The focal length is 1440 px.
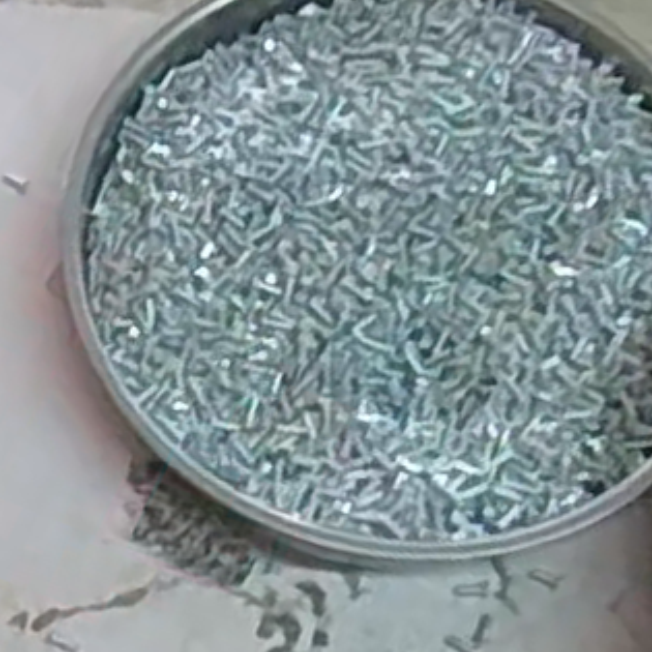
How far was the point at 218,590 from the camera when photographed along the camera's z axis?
28.7cm

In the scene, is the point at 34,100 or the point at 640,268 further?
the point at 34,100

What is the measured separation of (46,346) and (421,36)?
10.6 centimetres

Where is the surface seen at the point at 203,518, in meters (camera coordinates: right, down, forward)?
(-0.025, 0.039, 0.292)

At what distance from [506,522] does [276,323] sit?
6.1 cm

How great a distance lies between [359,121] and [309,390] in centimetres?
6.0

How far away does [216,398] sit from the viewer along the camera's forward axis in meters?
0.288

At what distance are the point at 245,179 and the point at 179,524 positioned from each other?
0.240ft

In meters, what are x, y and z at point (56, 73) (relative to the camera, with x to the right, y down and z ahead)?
(-0.064, -0.060, 0.340)

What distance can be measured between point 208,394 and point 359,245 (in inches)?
1.78

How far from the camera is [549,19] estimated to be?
326 mm

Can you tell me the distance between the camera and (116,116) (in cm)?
31.8

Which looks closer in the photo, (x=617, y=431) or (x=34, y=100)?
(x=617, y=431)

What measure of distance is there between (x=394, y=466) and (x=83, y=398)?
0.068 metres

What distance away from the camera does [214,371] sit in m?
0.290

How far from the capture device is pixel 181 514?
0.958 ft

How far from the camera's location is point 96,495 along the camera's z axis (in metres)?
0.294

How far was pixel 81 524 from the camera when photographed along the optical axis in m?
0.290

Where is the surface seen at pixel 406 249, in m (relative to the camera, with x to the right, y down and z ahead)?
(0.016, -0.016, 0.305)

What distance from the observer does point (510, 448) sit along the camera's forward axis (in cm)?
28.7
